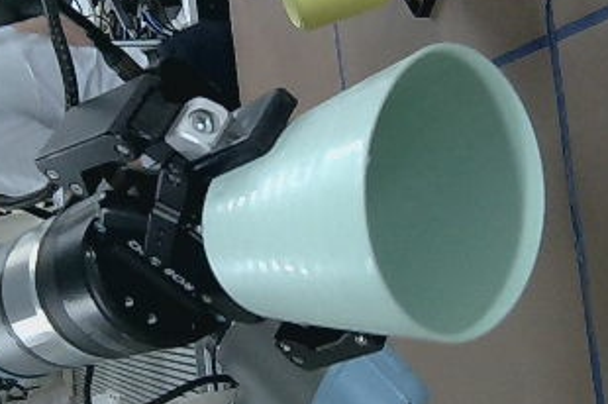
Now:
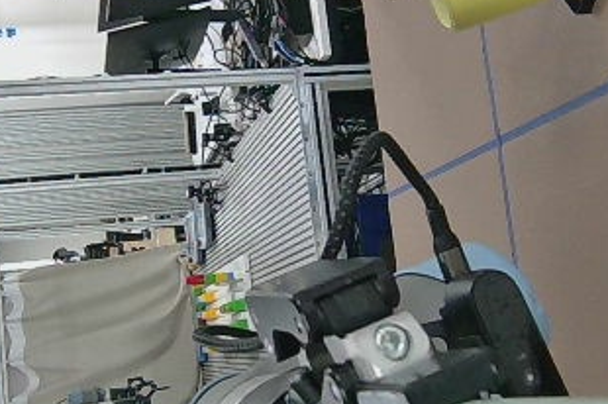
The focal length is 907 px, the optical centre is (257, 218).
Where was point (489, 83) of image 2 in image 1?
[341, 73]
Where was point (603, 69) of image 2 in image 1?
hidden
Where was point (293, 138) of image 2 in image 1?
hidden
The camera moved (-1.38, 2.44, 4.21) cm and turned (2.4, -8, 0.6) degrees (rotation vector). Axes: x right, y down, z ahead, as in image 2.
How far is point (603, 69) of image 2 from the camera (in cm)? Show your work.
Same point in image 1: hidden, so can't triangulate
Depth by eye ≈ 83.1 cm
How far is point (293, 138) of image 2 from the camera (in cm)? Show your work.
Same point in image 1: hidden, so can't triangulate
Depth by eye ≈ 222.8 cm
